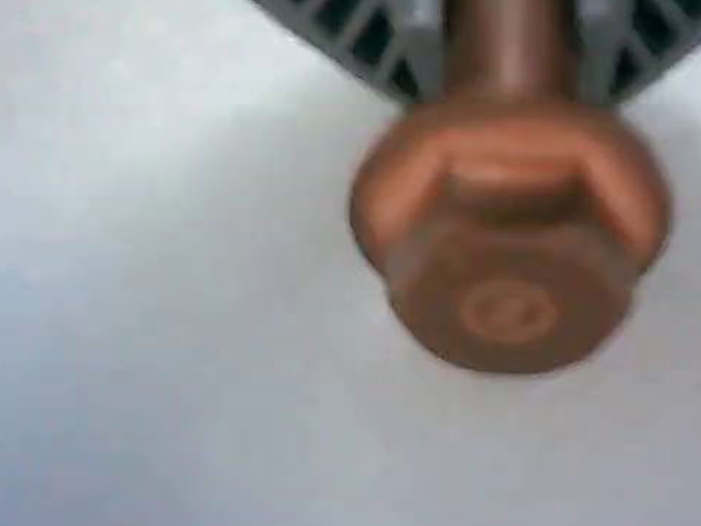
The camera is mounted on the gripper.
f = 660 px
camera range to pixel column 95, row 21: 116 millimeters
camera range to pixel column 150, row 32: 116 millimeters
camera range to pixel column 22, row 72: 124 millimeters
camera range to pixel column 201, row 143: 127 millimeters
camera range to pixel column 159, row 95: 122 millimeters
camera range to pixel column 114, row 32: 117 millimeters
